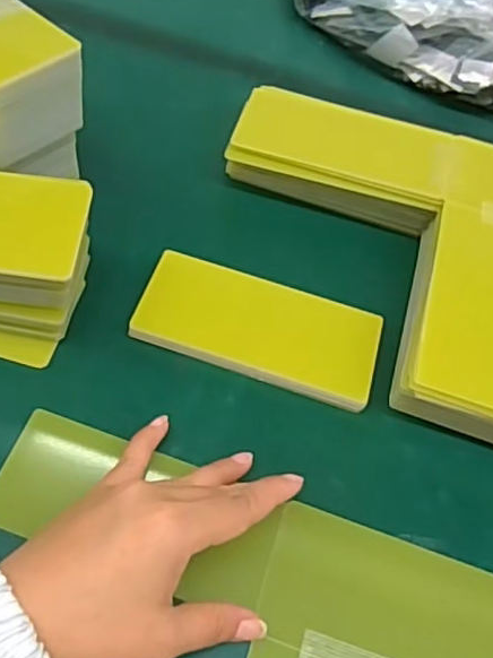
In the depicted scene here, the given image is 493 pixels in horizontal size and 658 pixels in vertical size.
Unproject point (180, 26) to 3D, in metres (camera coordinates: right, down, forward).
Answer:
(-0.059, -0.263, 0.589)

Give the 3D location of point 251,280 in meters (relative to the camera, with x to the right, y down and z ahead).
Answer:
(0.002, -0.029, 0.418)

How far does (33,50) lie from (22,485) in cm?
23.9

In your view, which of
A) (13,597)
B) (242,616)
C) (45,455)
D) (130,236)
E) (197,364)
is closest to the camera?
(13,597)

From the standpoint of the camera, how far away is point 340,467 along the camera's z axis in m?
0.365

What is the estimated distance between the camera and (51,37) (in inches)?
15.00

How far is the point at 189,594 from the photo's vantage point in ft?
1.014

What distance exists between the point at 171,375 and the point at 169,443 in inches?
1.71

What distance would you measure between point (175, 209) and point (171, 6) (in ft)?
0.820

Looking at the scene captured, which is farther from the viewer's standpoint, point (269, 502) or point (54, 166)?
point (54, 166)

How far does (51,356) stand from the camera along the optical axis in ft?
1.246

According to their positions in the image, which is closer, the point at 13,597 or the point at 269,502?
the point at 13,597

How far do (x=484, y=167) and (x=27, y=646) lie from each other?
0.396m

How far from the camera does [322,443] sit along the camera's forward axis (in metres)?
0.373

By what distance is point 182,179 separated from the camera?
480 millimetres

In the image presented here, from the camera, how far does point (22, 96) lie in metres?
0.369

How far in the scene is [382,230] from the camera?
47.7 cm

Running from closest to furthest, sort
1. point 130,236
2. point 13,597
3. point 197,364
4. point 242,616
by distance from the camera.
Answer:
point 13,597 → point 242,616 → point 197,364 → point 130,236

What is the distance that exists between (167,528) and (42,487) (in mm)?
91

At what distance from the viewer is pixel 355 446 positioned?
0.374 meters

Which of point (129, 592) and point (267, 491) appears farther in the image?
point (267, 491)

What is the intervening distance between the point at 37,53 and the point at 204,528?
27.3 cm

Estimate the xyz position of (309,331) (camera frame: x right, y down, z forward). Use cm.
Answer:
(3.6, 0.2, 40.5)
